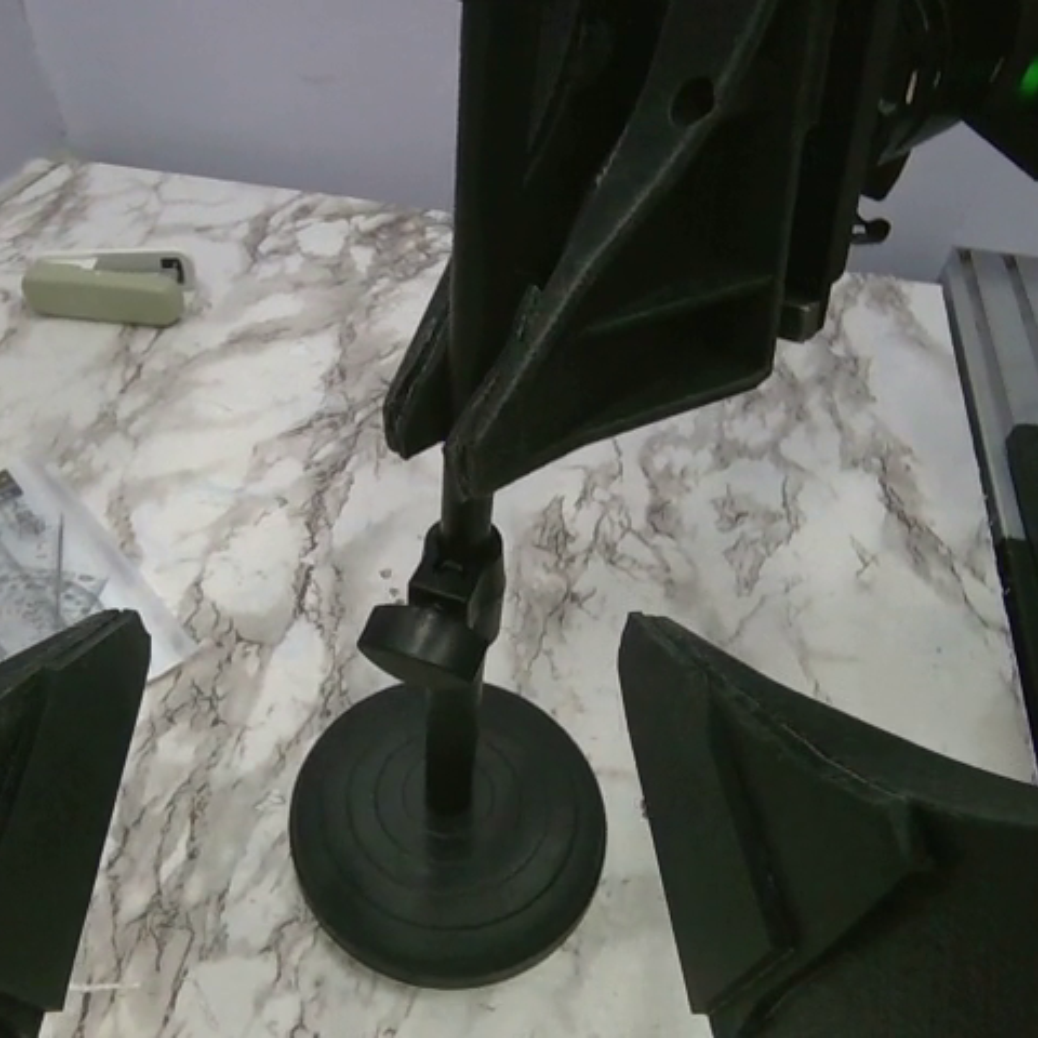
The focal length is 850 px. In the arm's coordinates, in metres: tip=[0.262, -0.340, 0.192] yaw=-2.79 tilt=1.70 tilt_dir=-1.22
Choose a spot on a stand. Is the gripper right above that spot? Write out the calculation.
Stand: at (446, 809)
Where the gripper would land: (412, 986)
Gap right in the picture ~ 0.012 m
Gap up in the picture ~ 0.052 m
Picture right, in the arm's axes = (cos(yaw), sin(yaw)) = (cos(-2.79), sin(-2.79)) = (-0.939, -0.344)
Picture up, in the arm's axes = (-sin(yaw), cos(yaw)) = (0.344, -0.939)
Move = gap right * picture right + gap up * picture up = 0.012 * (-0.939, -0.344) + 0.052 * (0.344, -0.939) = (0.007, -0.053) m
Goal = tip + move = (0.262, -0.340) + (0.007, -0.053) = (0.269, -0.393) m
Length of the move = sqrt(0.007**2 + (-0.053)**2) = 0.053 m
Lined up (within 0.02 m)? 0.053 >= 0.02, so no
